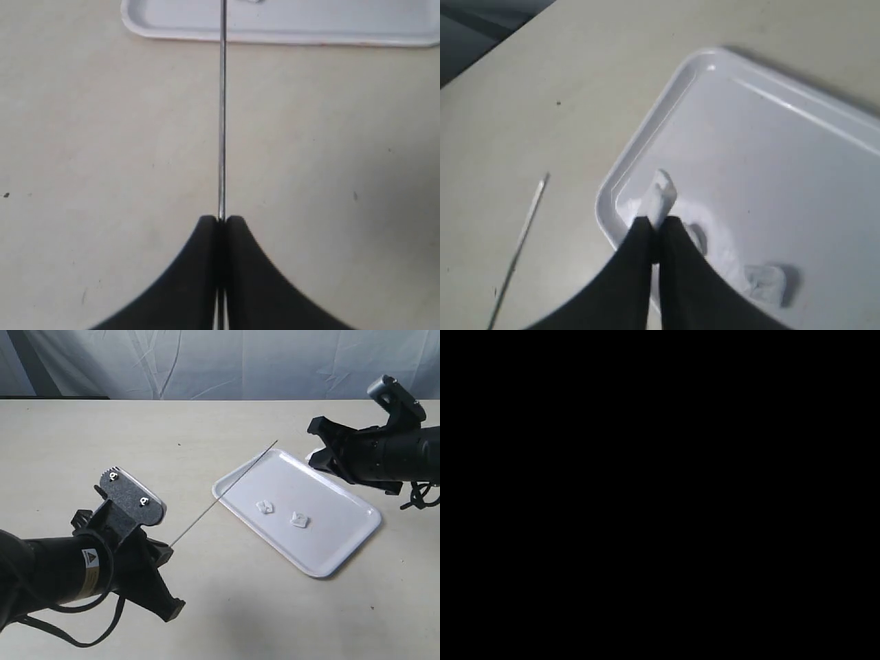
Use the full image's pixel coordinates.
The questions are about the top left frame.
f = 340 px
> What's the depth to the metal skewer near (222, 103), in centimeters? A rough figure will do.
24
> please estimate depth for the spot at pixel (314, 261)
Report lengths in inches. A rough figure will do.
8
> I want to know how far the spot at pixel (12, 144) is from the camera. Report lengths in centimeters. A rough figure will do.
25
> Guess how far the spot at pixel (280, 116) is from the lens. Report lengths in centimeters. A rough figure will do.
24
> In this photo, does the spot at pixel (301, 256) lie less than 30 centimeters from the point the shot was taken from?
yep
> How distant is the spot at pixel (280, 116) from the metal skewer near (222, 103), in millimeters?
42
